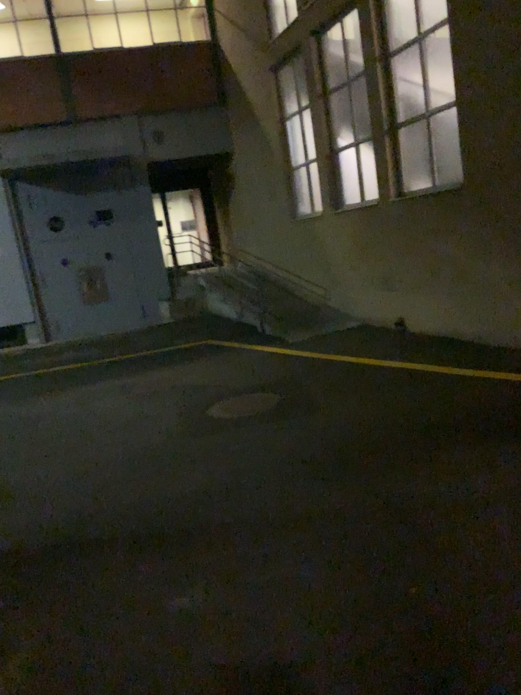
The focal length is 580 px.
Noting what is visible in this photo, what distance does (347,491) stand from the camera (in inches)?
135

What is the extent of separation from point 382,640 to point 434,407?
2750 mm

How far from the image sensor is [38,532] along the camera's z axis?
140 inches

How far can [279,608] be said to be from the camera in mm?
2439

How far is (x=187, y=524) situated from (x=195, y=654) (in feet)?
3.77

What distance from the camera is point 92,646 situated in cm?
240

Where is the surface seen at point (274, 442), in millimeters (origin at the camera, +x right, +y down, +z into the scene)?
(116, 801, 4500)

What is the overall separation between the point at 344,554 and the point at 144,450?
2.50m

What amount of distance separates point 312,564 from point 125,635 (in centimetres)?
88

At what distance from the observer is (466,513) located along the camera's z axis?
2957 mm

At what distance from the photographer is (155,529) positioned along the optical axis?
133 inches

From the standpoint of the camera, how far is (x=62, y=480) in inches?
173

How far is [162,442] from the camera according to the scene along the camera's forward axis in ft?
16.3

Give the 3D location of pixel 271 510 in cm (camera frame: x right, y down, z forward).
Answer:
(7, 99, 336)

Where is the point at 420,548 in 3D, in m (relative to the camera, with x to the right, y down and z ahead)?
(0.76, 0.98, 2.71)

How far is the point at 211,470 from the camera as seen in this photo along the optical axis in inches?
164
